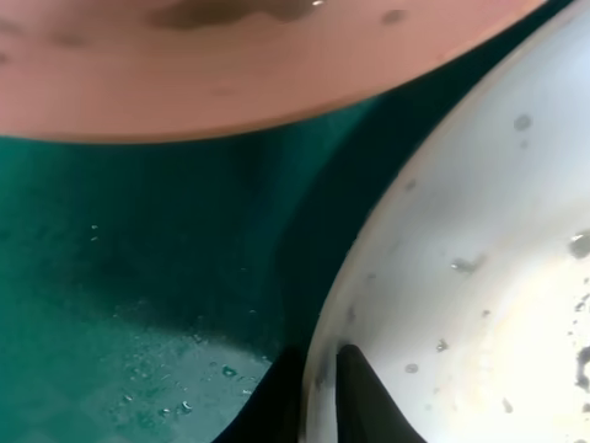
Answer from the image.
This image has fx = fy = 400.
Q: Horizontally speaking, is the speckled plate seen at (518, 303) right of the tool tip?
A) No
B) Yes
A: B)
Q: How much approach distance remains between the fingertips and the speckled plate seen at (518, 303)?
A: 1.0 centimetres
